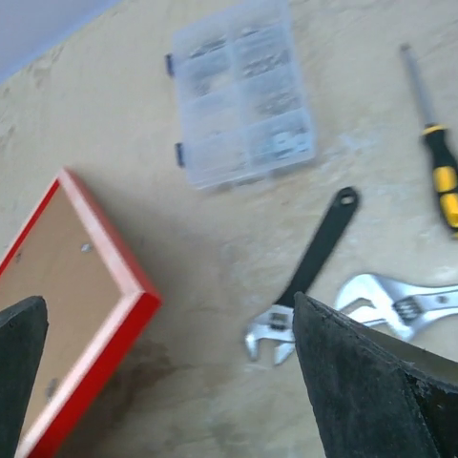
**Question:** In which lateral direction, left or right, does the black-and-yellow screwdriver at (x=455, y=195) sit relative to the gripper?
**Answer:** With the gripper as reference, the black-and-yellow screwdriver at (x=455, y=195) sits to the right.

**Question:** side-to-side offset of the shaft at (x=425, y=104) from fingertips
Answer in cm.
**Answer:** With respect to the gripper tips, the lateral displacement of the shaft at (x=425, y=104) is 24.1 cm right.

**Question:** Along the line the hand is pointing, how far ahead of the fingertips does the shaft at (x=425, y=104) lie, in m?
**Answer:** Along the gripper's pointing direction, the shaft at (x=425, y=104) lies ahead of the fingertips by 0.272 m.

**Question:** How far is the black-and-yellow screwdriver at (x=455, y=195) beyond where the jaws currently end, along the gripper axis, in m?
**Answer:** Moving straight along its axis, the tool tip reaches the level of the black-and-yellow screwdriver at (x=455, y=195) after 0.172 m.

